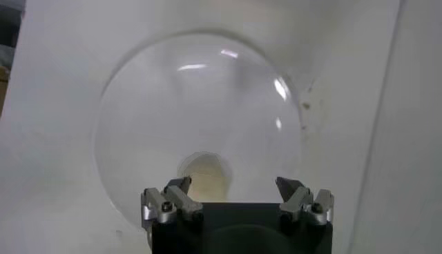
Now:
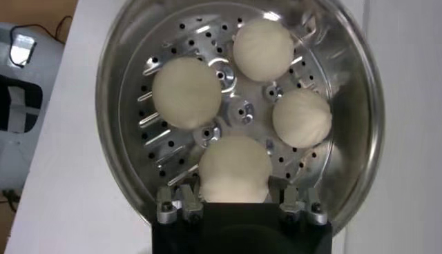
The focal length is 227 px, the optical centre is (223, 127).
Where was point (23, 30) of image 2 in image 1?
out of view
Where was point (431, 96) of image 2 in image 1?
out of view
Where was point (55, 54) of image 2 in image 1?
out of view
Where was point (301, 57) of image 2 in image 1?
out of view
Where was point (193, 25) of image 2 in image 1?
out of view
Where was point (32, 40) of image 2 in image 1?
out of view
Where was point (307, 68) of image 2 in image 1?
out of view
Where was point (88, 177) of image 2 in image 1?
out of view
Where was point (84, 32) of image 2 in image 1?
out of view
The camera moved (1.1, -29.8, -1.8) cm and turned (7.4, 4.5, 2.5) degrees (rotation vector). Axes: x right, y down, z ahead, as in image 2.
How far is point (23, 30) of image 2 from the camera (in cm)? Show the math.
Same point in image 1: out of view, so can't triangulate
Depth by eye: about 78.7 cm
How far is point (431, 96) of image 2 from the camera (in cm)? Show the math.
Same point in image 1: out of view, so can't triangulate
Depth by eye: about 39.1 cm
